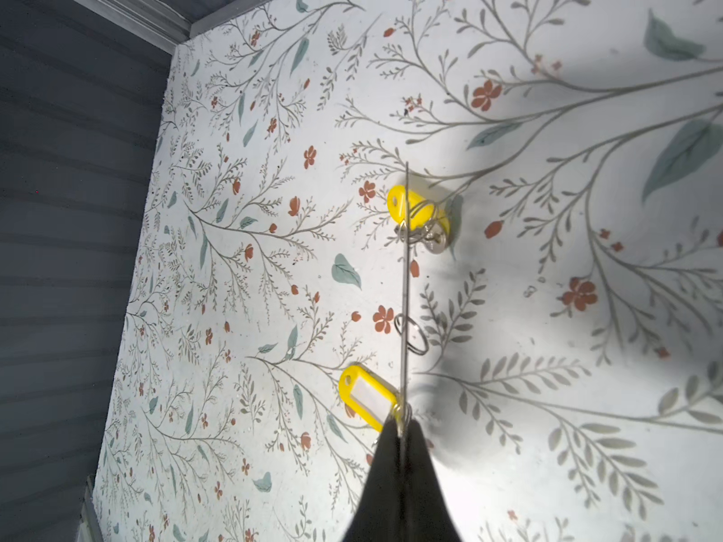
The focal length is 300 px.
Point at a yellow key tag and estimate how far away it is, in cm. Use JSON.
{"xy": [366, 392], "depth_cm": 19.3}
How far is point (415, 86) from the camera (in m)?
0.192
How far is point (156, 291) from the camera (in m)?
0.420
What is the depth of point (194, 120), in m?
0.398
